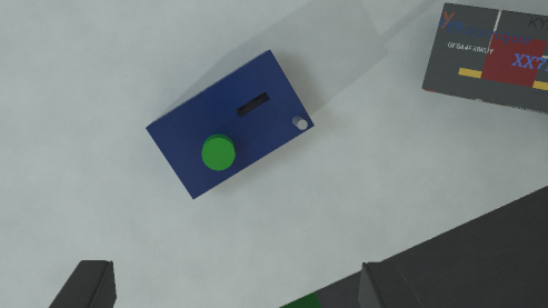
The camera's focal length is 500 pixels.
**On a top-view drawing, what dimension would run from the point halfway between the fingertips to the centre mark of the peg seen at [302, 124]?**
Around 5.9cm.

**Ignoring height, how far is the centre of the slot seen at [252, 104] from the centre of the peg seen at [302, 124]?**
Around 3.9cm.

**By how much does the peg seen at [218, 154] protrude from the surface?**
Around 2.2cm.

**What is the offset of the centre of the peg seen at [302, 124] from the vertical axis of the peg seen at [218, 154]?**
Around 6.9cm.

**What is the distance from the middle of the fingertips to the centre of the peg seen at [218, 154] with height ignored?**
Around 1.9cm.

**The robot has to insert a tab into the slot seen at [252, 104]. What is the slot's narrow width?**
Around 0.7cm.

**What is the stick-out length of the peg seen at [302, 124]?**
Around 2.9cm.

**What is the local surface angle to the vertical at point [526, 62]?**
Around 63°.

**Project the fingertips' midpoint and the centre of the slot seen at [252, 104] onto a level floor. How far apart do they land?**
Around 2.9cm.

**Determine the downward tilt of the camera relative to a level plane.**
Around 78°.

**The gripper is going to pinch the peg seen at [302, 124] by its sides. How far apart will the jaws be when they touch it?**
Around 0.8cm.

